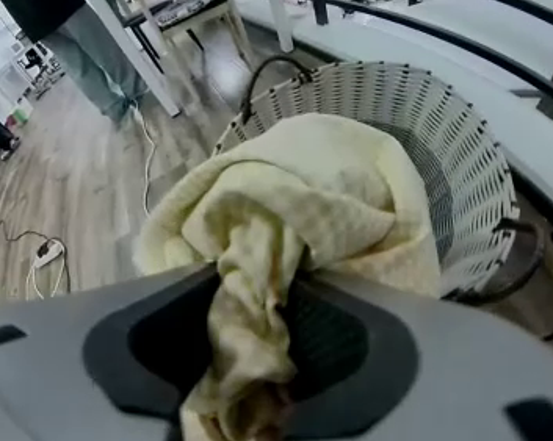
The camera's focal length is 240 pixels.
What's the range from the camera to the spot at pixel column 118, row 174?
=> Roughly 98.9 cm from the viewpoint.
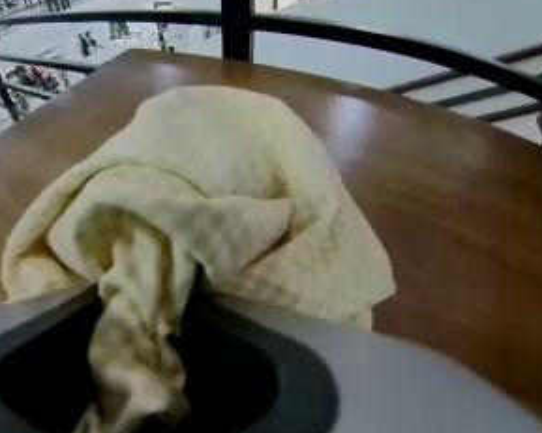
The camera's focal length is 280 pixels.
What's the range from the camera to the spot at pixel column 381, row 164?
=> Roughly 32.9 cm from the viewpoint.
